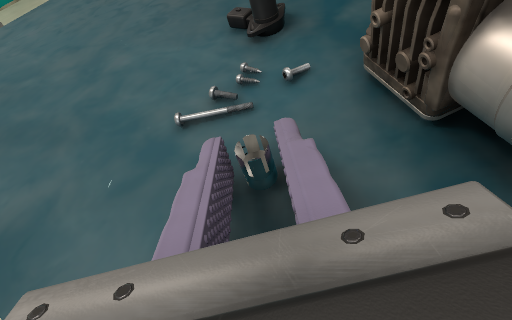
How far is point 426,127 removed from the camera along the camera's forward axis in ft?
0.614

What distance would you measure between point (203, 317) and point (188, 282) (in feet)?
0.033

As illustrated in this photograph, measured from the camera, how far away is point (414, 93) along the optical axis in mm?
183

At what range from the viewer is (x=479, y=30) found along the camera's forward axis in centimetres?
13.9

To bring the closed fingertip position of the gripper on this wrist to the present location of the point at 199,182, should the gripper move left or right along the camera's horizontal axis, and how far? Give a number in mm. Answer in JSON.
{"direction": "left", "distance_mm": 21}

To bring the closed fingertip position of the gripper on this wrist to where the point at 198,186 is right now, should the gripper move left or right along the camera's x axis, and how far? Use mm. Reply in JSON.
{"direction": "left", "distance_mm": 21}

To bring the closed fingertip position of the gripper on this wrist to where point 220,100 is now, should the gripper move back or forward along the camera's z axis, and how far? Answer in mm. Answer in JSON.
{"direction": "forward", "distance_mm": 68}

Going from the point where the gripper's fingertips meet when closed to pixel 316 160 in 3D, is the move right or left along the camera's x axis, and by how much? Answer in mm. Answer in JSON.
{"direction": "right", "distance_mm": 24}

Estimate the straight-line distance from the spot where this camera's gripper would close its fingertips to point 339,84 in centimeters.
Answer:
8.8

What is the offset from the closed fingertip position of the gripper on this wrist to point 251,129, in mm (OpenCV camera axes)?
(-1, -14, 37)

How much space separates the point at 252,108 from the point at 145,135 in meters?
0.083

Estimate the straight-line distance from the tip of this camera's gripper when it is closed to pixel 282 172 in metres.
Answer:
0.023

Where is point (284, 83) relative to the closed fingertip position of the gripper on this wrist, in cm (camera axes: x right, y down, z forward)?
(2.3, -5.1, 6.2)

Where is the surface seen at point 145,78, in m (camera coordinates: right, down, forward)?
(-0.103, -0.076, 0.306)

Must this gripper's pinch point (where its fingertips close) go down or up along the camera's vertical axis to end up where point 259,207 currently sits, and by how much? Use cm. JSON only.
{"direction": "down", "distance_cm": 3.3}

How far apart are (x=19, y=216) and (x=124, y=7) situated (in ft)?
1.115

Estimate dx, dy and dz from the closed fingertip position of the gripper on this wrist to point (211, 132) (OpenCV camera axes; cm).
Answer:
(-3.0, -1.2, 4.6)

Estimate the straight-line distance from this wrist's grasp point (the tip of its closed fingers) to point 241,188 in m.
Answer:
0.025

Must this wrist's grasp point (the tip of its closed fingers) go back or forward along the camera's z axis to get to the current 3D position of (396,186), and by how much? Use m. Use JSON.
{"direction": "back", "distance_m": 0.019}

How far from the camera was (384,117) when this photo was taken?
0.656ft
